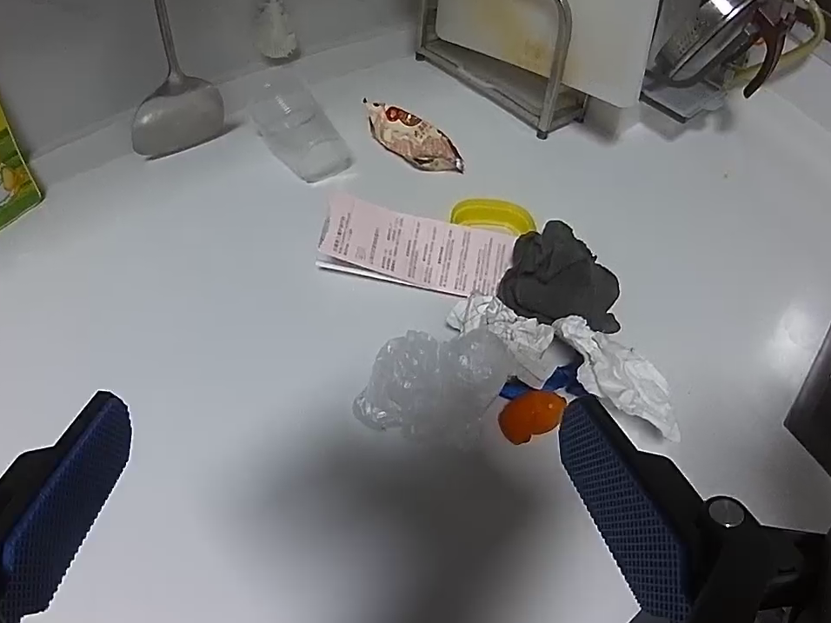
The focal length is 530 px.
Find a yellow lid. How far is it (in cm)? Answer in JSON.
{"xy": [491, 215], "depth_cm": 43.2}
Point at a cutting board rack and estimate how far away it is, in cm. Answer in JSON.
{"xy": [500, 41], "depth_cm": 53.7}
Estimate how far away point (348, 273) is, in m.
0.412
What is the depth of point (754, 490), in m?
0.265
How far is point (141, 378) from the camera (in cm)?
34.5
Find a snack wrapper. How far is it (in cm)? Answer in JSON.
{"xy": [415, 136], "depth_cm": 50.7}
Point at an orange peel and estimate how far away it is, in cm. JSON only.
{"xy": [532, 416], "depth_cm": 30.2}
